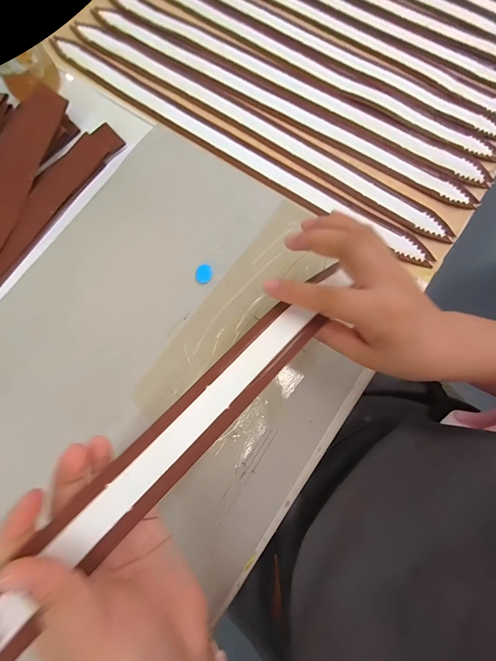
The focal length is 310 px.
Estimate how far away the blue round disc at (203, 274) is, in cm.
34.2
